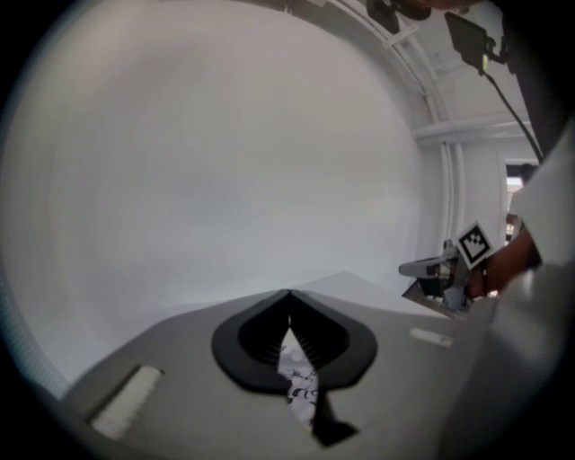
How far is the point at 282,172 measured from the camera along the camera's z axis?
1.685 feet

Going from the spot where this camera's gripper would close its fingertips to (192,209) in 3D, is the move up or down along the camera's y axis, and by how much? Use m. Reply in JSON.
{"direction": "up", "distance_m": 0.120}

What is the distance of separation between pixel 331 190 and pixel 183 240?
652 millimetres

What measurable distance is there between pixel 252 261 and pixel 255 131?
1.663ft

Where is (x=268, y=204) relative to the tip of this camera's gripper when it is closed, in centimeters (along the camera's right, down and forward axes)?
(-7.7, -14.9, 40.3)

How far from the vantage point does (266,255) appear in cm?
54.4

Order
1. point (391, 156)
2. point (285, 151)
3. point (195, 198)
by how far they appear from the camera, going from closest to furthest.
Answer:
point (195, 198), point (285, 151), point (391, 156)

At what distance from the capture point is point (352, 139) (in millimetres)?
626

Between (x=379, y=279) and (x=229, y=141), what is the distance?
1.317 metres

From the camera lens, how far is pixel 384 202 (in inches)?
31.83

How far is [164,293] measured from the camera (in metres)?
0.393

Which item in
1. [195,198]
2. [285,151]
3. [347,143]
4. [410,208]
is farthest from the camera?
[410,208]

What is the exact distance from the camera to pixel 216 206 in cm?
44.1

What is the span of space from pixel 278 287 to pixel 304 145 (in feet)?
2.081

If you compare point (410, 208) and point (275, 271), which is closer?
point (275, 271)

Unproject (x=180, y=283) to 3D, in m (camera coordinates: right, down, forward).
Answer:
(-0.398, 0.204, 0.417)

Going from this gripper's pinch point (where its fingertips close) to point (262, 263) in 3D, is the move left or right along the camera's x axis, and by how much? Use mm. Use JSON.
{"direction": "left", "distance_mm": 103}

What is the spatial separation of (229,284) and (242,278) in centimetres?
5.5

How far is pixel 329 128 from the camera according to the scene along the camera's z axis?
56.2 cm

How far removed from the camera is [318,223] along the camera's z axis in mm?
618

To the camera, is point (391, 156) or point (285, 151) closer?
point (285, 151)

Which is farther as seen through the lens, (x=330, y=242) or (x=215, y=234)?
(x=330, y=242)

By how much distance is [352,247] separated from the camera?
2.432 ft

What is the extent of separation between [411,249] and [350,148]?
132.9 centimetres

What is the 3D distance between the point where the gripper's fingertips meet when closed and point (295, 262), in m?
0.504

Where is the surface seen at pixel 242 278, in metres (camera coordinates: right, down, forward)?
(-0.177, 0.196, 0.517)

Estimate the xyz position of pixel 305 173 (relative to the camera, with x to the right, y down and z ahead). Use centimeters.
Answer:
(8.0, -23.6, 55.2)
